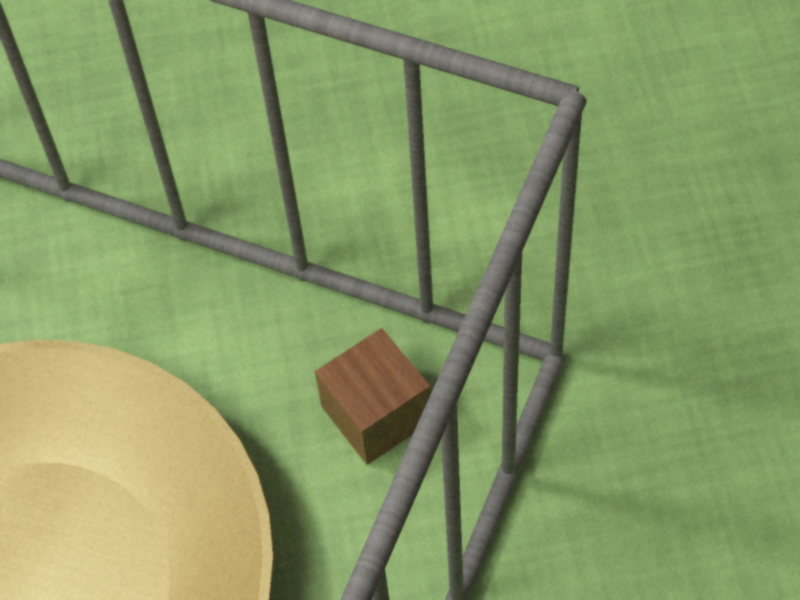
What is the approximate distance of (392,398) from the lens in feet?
1.805

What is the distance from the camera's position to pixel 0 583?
550 millimetres

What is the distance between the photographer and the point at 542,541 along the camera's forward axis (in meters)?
0.553

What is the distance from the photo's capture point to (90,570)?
55.0 centimetres

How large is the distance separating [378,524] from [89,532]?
0.620 feet

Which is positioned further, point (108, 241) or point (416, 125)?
point (108, 241)

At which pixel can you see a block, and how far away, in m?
(373,395), 0.551 m

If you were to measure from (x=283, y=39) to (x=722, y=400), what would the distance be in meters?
0.216

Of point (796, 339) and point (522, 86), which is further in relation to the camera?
point (796, 339)

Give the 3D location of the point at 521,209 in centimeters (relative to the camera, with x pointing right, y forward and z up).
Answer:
(3.0, 43.4, 2.3)

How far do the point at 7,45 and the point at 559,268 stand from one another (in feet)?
0.610

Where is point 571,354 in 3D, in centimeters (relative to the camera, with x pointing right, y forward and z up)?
(5.8, 58.5, -1.8)

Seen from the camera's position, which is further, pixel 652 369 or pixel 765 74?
pixel 765 74

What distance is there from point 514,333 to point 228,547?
0.127 m

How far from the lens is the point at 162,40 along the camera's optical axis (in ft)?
2.158

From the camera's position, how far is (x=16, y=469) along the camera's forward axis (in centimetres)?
56.9

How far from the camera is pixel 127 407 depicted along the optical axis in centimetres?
56.4

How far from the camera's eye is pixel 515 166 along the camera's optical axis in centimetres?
62.3
